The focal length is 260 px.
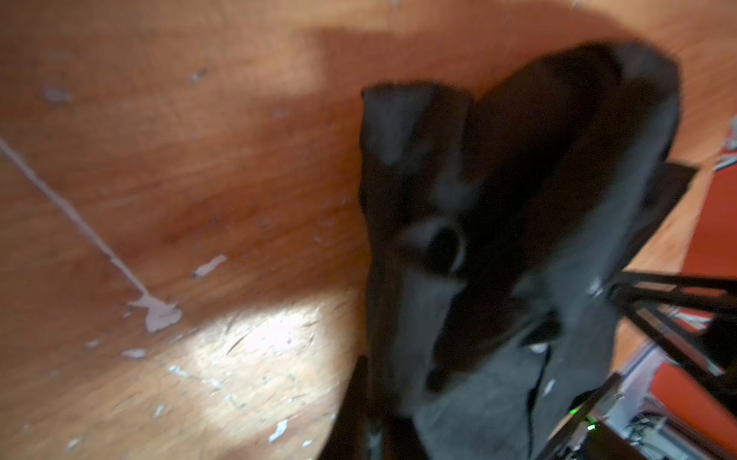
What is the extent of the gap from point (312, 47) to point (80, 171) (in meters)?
0.070

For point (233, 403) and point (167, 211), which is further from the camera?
point (233, 403)

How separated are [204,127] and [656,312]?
31.8cm

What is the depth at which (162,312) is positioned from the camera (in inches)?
3.28

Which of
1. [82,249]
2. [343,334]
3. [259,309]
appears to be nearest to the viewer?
[82,249]

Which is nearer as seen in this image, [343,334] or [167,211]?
[167,211]

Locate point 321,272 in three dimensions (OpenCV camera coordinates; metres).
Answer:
(-0.020, 0.019, 0.106)

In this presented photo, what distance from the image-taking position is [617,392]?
39.3 cm

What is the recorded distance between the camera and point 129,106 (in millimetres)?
66

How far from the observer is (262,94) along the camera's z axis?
0.079m

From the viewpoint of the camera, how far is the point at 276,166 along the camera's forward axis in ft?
0.285

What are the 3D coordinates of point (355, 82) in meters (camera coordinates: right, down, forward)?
(-0.006, -0.046, 0.090)

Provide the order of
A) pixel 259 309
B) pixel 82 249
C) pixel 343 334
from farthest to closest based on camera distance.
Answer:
1. pixel 343 334
2. pixel 259 309
3. pixel 82 249

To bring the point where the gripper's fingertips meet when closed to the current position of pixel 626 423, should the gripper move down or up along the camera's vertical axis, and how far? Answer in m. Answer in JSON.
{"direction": "down", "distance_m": 0.345}

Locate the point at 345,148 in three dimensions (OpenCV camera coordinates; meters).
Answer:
(-0.010, -0.026, 0.095)

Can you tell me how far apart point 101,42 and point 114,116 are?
0.61 inches

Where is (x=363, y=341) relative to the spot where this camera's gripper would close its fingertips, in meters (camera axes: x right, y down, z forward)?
(-0.004, 0.004, 0.033)

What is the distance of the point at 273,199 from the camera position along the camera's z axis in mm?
89

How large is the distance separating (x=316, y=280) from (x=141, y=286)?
0.180 feet

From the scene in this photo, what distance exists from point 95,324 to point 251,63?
0.281ft

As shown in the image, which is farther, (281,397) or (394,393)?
(281,397)

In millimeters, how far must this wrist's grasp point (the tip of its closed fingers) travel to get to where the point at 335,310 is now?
29

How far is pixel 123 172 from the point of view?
69 mm

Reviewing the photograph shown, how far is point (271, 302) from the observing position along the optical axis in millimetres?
100

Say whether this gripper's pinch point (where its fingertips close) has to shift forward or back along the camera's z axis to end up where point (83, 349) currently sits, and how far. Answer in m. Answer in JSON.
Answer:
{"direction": "back", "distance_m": 0.019}

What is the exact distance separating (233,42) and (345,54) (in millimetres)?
34

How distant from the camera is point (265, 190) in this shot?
8.7 centimetres
